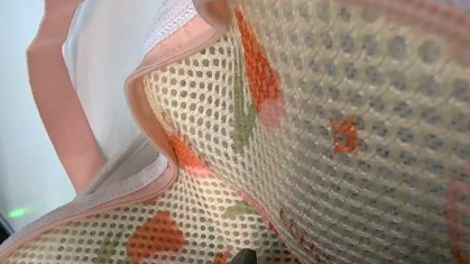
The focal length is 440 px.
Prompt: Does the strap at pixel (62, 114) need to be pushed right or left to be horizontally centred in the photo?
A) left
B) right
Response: B

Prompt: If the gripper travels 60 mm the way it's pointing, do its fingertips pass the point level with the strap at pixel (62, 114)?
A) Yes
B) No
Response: B

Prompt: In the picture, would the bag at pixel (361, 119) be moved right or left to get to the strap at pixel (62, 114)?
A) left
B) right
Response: A

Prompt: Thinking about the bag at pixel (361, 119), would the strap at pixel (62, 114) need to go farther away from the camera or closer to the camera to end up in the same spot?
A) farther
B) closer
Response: B

